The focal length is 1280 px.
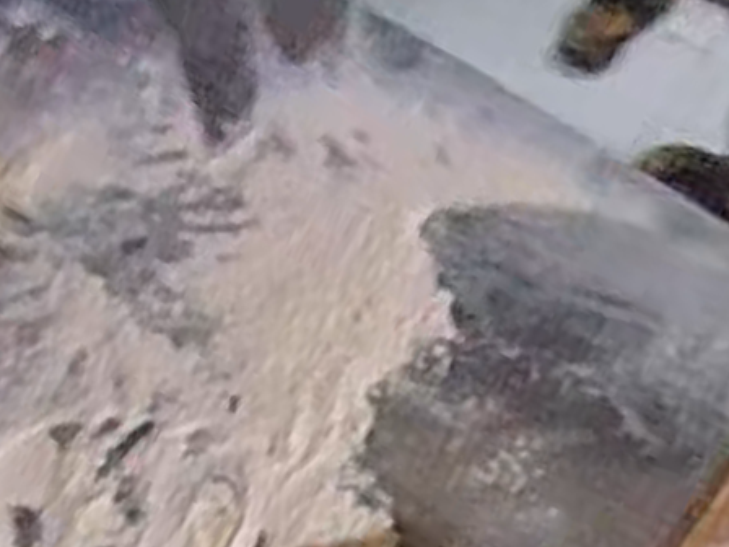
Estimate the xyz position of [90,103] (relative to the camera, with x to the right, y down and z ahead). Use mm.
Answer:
(-148, -92, 687)

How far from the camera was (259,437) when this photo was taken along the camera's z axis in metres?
0.59

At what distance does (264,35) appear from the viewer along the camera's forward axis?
72.7 centimetres

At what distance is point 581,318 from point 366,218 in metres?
0.12

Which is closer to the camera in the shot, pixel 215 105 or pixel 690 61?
pixel 215 105

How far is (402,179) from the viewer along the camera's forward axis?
0.69 metres

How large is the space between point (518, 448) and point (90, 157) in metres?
0.26

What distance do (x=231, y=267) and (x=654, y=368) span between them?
8.28 inches

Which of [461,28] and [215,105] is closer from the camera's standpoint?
[215,105]

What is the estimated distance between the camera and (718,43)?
6.941 feet

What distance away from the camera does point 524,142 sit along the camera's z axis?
0.71 metres

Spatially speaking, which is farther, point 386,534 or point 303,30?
point 303,30

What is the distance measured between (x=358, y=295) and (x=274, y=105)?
12.7 cm

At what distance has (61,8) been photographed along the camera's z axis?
71.6 cm

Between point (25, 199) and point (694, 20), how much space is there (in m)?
1.68

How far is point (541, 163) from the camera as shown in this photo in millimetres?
701

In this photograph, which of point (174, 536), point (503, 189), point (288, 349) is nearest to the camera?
point (174, 536)

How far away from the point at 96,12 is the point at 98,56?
30 mm

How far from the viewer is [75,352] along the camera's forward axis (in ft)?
1.98

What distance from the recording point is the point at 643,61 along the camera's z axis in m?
2.05

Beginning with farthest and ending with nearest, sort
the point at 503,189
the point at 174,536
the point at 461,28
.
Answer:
the point at 461,28
the point at 503,189
the point at 174,536

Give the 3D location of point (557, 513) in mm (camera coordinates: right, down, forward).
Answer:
(86, 110, 599)

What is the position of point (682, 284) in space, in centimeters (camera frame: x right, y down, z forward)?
(15.5, 0.6, 67.2)
